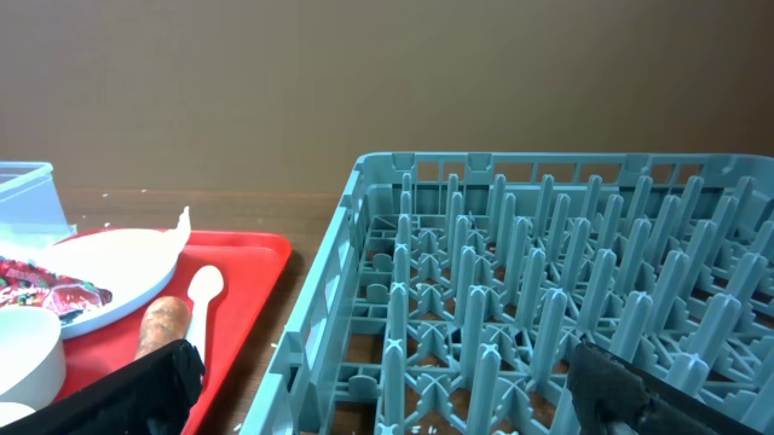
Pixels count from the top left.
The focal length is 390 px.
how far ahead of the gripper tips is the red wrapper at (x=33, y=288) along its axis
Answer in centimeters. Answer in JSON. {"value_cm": 23.3}
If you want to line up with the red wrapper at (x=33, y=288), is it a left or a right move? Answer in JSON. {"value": "left"}
